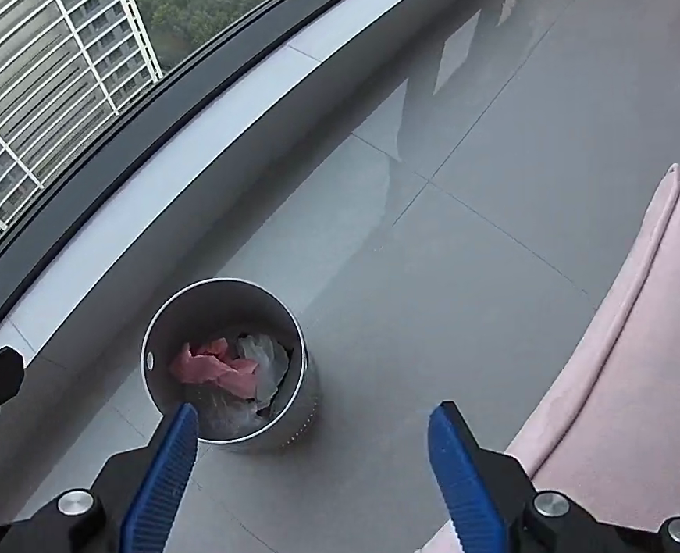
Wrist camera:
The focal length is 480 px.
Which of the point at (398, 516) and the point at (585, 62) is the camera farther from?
the point at (585, 62)
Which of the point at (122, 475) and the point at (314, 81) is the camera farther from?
the point at (314, 81)
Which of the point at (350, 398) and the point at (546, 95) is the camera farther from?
the point at (546, 95)
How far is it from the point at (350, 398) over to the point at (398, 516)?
approx. 22.5 cm
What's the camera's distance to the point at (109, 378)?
approx. 81.8 cm
